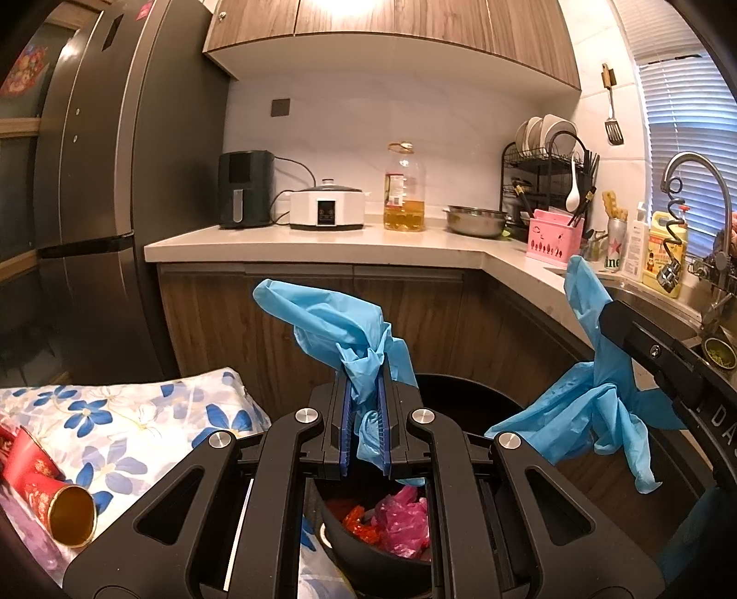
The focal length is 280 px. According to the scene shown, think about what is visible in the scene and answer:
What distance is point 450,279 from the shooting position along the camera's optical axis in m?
0.72

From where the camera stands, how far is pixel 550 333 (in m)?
0.42

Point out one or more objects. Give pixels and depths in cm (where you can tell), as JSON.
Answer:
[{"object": "black bin", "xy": [465, 406], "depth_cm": 30.0}, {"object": "crumpled blue glove", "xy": [332, 327], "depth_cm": 11.1}, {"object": "L-shaped counter", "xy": [323, 244], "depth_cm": 66.9}, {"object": "blue-flowered cloth", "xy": [120, 429]}, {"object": "dark fridge", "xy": [106, 184]}]

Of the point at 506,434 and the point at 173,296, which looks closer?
the point at 506,434

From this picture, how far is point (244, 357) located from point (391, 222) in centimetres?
68.5

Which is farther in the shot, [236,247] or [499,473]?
[236,247]

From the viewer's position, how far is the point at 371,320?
11.4 cm

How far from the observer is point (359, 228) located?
982 mm

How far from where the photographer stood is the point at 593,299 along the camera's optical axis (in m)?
0.11

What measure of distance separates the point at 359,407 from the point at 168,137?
102.4cm

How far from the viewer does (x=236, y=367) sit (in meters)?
0.80

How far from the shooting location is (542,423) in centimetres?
11.5

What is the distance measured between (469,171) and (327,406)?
131.1 cm

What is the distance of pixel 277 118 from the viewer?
104.3 cm

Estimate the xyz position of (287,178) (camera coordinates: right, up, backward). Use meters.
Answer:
(-0.341, 0.502, -1.124)

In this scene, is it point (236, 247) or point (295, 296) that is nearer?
point (295, 296)

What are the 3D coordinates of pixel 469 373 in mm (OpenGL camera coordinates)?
(308, -239, -772)

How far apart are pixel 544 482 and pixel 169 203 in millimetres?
1059
